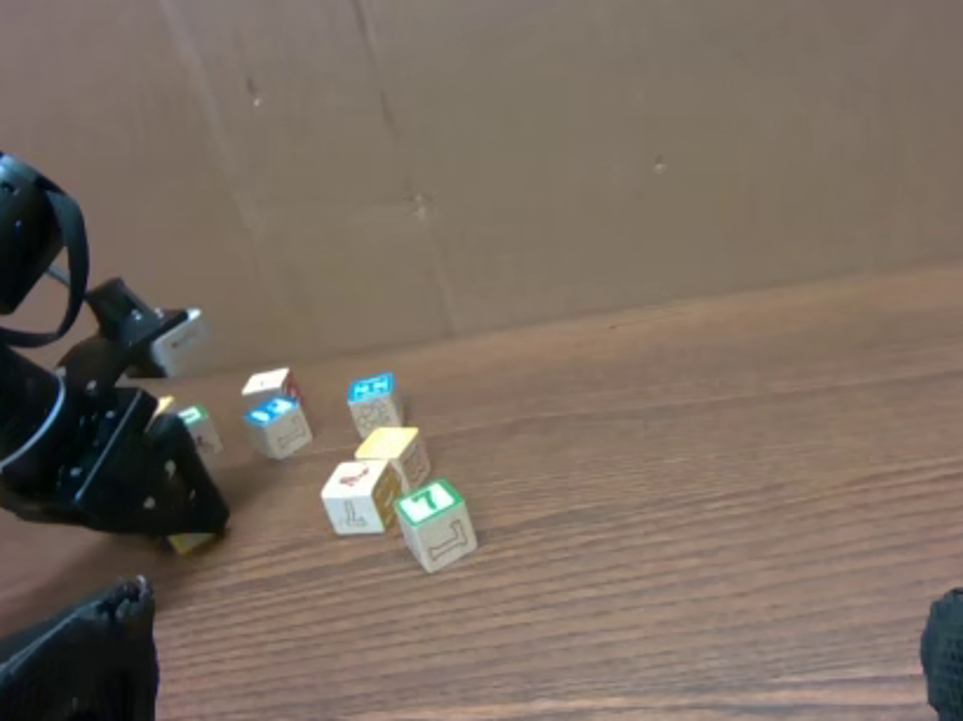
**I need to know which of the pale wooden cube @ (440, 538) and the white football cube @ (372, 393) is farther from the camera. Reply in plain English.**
The white football cube is more distant.

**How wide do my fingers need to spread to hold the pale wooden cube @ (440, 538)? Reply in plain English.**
I'd put it at 3.3cm.

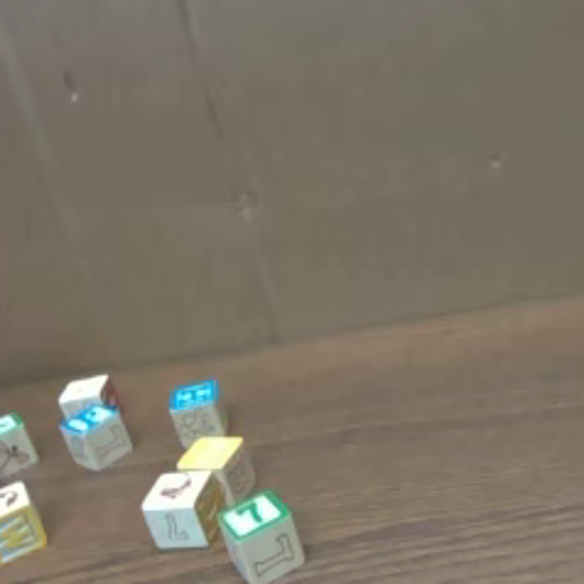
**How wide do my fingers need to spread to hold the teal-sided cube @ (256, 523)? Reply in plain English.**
I'd put it at 3.3cm.

